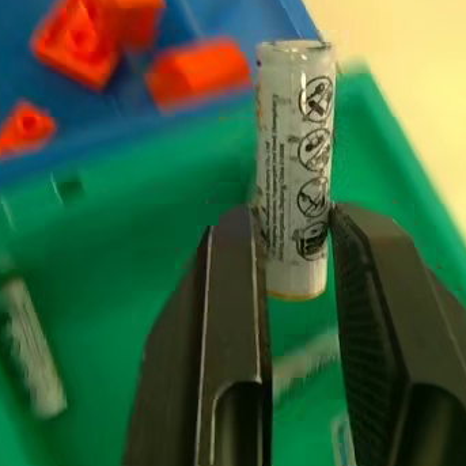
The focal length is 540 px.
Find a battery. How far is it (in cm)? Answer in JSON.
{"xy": [295, 94], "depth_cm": 9.1}
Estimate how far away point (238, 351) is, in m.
0.061
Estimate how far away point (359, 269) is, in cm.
7.6
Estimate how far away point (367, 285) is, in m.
0.071
